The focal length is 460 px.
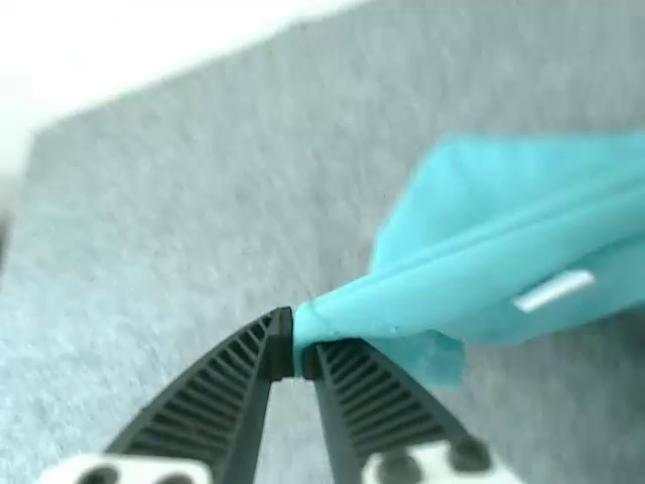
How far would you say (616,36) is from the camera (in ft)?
1.04

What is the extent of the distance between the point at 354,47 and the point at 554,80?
0.503 ft

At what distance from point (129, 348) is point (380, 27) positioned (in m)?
0.33

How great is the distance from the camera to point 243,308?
0.34 m

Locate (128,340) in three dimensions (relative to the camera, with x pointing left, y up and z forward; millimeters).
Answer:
(145, -80, 360)

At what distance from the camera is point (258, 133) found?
37.9 centimetres

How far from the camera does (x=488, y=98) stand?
0.33 meters

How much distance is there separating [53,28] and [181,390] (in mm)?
496

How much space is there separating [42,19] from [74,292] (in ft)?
0.91

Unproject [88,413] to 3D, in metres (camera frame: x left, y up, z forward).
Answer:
(0.174, -0.136, 0.356)

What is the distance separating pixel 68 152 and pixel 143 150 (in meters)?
0.09

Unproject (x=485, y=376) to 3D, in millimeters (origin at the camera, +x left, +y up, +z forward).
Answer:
(-106, -86, 284)

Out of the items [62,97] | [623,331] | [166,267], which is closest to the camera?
[623,331]

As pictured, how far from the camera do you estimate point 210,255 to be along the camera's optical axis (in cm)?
36.0

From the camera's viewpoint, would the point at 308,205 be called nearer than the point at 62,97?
Yes

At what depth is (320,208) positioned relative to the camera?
34.5 cm

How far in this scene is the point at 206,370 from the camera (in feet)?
0.33

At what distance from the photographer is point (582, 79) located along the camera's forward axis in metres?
0.32

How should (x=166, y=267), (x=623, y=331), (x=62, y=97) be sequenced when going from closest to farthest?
1. (x=623, y=331)
2. (x=166, y=267)
3. (x=62, y=97)

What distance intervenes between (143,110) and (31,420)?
27.9cm

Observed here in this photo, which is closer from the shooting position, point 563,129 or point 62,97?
point 563,129

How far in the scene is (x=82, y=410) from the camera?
1.175ft

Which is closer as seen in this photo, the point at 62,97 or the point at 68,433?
the point at 68,433
